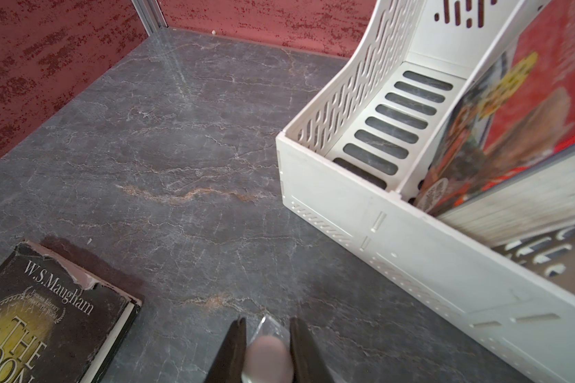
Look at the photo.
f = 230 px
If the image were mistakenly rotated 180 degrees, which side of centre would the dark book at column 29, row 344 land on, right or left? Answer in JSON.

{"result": "right"}

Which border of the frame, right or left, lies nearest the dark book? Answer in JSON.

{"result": "left"}

